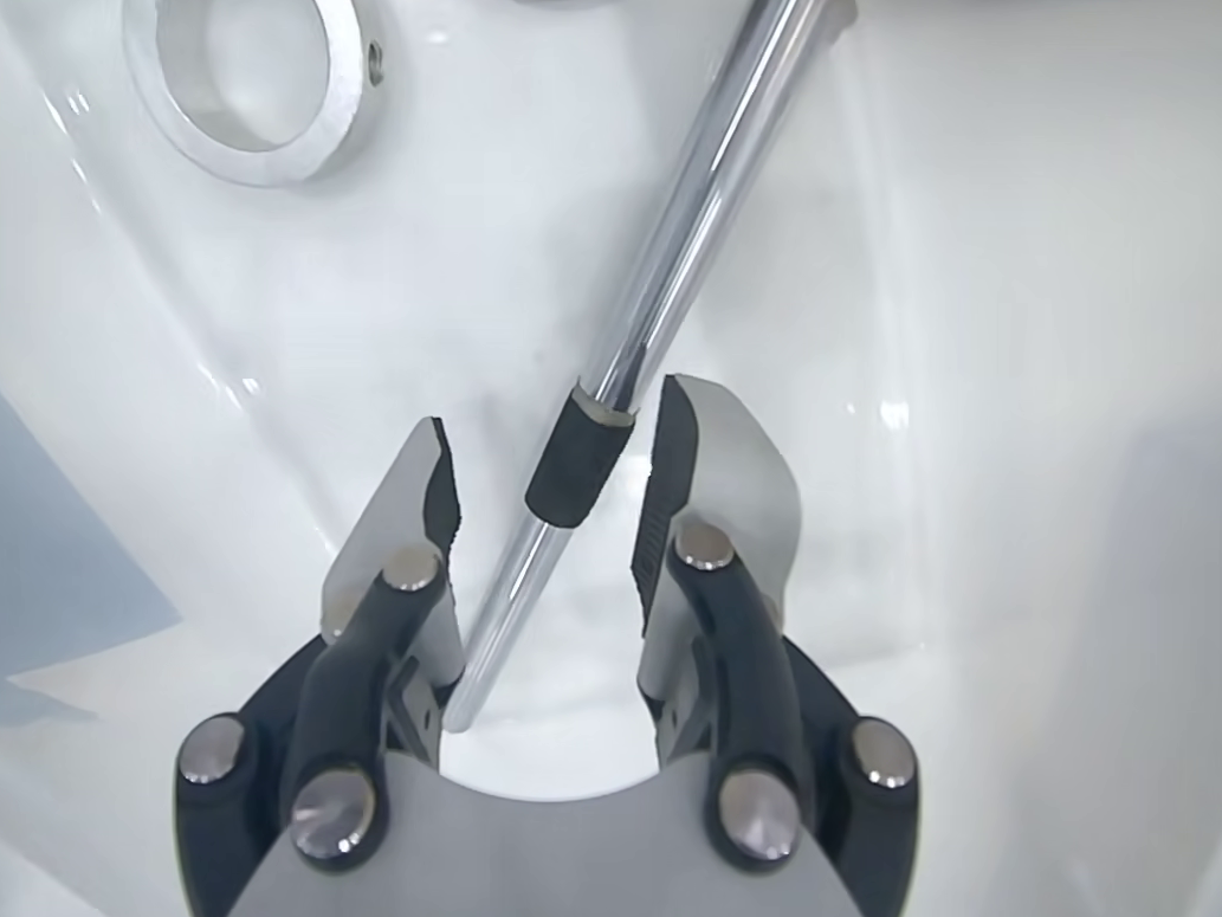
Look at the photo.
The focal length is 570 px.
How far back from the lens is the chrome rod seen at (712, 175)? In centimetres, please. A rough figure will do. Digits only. 12
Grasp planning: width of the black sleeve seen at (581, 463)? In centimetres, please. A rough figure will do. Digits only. 2
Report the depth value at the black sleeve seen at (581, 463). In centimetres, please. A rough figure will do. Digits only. 15
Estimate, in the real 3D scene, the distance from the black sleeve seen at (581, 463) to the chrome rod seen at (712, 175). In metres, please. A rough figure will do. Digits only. 0.08
